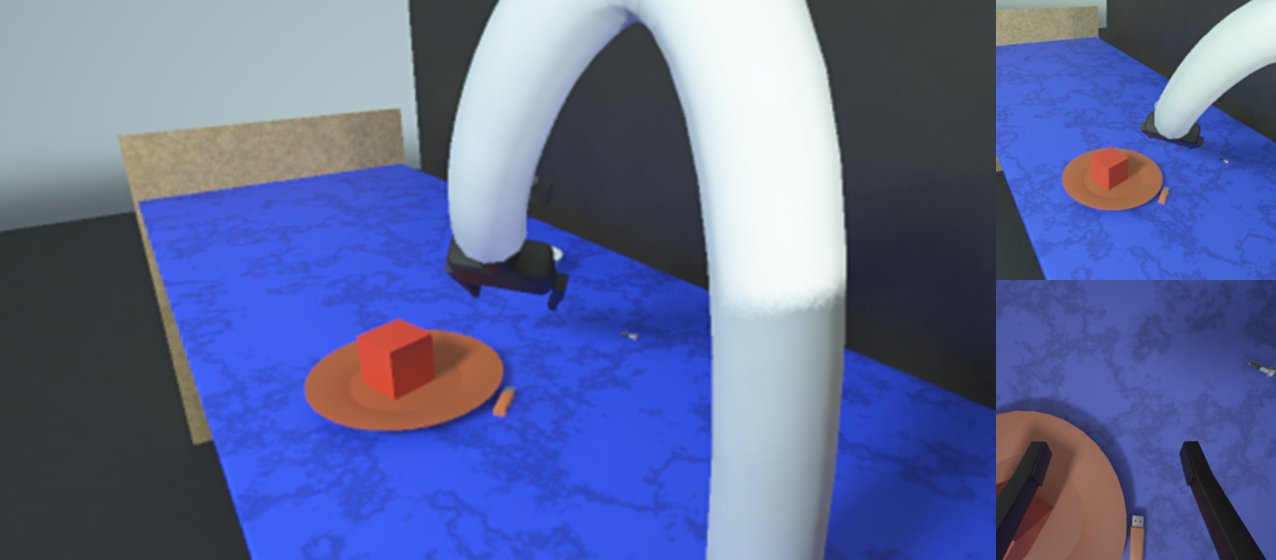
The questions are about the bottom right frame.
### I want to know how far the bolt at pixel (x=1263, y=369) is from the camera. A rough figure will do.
Approximately 19 cm.

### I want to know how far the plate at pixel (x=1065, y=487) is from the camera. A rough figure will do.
Maybe 20 cm.

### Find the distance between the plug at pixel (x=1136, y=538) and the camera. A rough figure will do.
The plug at pixel (x=1136, y=538) sits about 19 cm away.

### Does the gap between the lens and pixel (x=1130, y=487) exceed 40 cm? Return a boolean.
false

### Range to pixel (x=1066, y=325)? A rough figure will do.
Roughly 22 cm from the viewpoint.

